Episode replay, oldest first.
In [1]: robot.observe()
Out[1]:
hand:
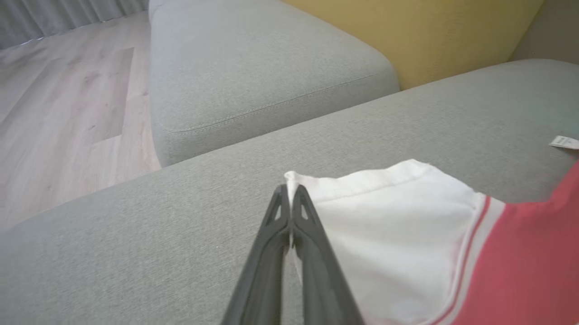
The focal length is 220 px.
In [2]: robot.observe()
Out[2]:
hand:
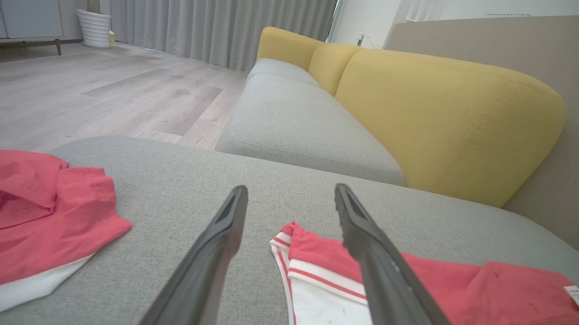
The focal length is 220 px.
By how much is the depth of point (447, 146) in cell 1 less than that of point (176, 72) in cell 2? 2050 mm
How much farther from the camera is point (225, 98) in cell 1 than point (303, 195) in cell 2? 75 mm
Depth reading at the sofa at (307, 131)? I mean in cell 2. 652 mm
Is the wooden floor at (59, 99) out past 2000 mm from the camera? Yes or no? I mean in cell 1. no
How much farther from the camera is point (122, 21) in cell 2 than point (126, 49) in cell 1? 1245 mm
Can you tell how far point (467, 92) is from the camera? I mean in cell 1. 332 mm
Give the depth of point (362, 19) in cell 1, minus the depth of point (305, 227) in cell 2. 330 mm
